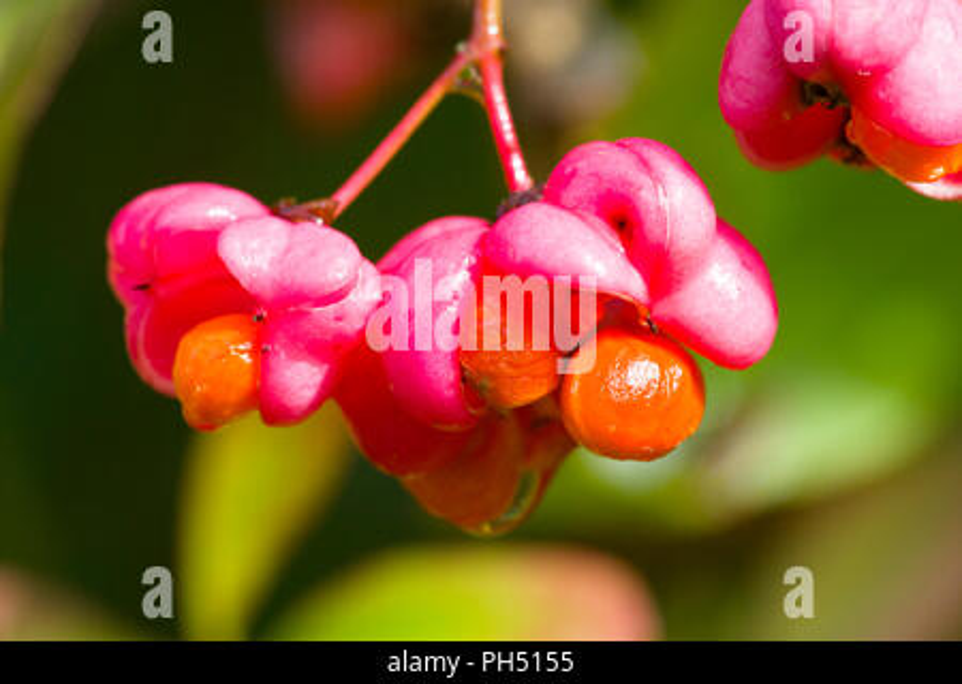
Question: The red stem near (398,135) is how far from the camera? (Unit: mm) Digits only.
Answer: 105

Question: Please identify which of the spot at pixel (238,546) and the cluster of pink fruit near (450,402) is nearest the camera.
Answer: cluster of pink fruit near (450,402)

Question: Along the viewing direction, how far away is the blurred green leaf near (479,597)? (Unit: mm) Digits only.
Answer: 149

Question: Please report the distance between the lens and the spot at pixel (614,543). (Unit: mm) Digits only.
Answer: 154

Question: depth from camera for the spot at pixel (907,567)
(Unit: mm) Digits only.
Answer: 169

Question: I'm checking: the spot at pixel (58,11) further than 300 mm from the camera? (yes/no)
Answer: No

Question: Length of the straight line joining the cluster of pink fruit near (450,402) and the red stem near (398,135)? (Unit: mm) Digits only.
Answer: 13

Question: Work out how far the spot at pixel (614,543) is from the blurred green leaf near (479,597). (Unit: mm) Digits only.
Answer: 10

